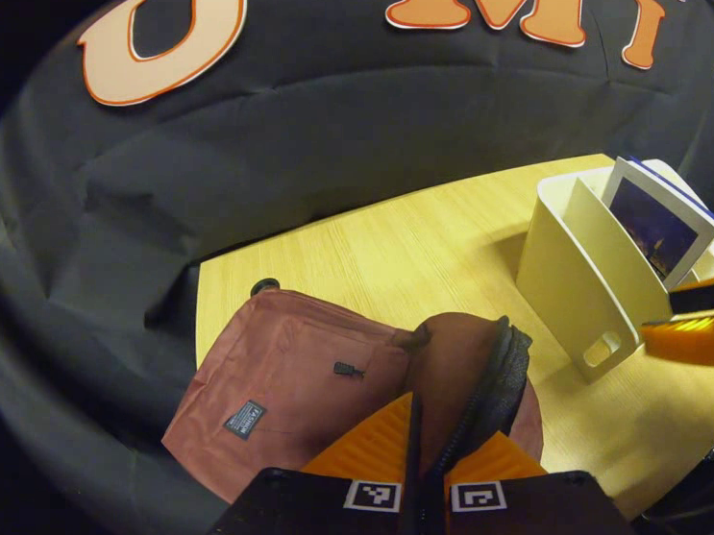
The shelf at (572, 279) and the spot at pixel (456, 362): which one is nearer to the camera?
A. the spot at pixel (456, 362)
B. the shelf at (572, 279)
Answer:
A
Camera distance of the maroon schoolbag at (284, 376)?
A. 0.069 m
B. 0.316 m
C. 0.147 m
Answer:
B
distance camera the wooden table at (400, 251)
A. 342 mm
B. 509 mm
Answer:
B
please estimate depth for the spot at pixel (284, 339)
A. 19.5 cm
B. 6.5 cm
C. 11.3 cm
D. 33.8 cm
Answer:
D
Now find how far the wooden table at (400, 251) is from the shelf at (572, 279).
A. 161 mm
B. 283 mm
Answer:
B
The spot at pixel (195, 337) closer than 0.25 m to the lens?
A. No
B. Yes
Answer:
A
